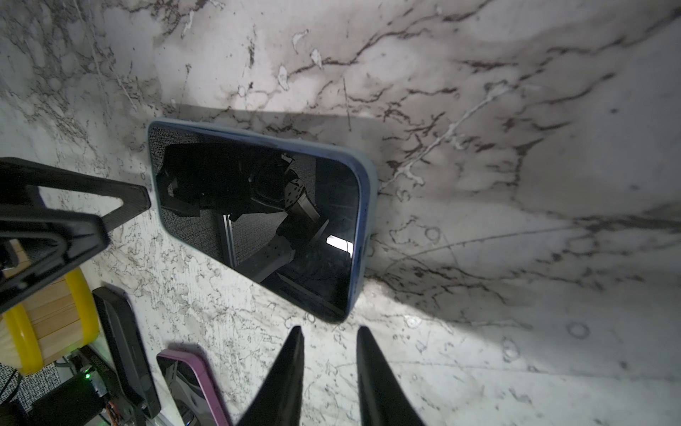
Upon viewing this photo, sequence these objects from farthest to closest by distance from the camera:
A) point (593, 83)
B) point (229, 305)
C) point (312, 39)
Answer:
point (229, 305) > point (312, 39) > point (593, 83)

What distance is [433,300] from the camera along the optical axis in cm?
10.1

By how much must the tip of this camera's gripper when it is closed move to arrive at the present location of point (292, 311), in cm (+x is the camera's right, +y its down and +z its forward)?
(-2.2, 0.9, 4.8)

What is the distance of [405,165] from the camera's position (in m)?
0.094

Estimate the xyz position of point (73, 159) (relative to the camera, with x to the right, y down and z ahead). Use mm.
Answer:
(-259, -43, 239)

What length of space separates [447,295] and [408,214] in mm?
35

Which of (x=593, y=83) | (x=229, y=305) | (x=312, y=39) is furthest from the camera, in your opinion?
(x=229, y=305)

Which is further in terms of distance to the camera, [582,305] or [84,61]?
[84,61]

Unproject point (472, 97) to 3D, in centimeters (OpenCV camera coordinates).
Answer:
(4.7, -3.4, 7.9)

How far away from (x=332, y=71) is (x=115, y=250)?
27.8 centimetres

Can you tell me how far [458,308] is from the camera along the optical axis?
0.318 feet

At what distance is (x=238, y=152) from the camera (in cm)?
11.1

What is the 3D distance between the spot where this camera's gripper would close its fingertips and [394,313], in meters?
0.035

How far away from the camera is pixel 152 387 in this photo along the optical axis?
27.5cm

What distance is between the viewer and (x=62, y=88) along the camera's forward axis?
0.710ft

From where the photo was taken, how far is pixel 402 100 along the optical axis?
8.9 centimetres

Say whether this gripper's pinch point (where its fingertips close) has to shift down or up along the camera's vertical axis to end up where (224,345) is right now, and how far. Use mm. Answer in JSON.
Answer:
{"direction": "down", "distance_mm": 52}

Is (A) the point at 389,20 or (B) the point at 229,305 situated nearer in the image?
(A) the point at 389,20

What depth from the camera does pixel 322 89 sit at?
4.03 inches

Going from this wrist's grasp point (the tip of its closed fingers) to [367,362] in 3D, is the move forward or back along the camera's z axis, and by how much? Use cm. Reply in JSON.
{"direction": "back", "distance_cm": 2.1}

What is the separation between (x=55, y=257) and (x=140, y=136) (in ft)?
0.320

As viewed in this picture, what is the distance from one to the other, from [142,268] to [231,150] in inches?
7.35

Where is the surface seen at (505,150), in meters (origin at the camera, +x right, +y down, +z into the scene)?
(0.058, -0.017, 0.078)

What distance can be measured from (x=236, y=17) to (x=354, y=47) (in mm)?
64

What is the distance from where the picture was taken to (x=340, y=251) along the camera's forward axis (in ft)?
0.309

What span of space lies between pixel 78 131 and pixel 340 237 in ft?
0.916

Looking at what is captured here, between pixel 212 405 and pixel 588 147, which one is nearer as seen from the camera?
pixel 588 147
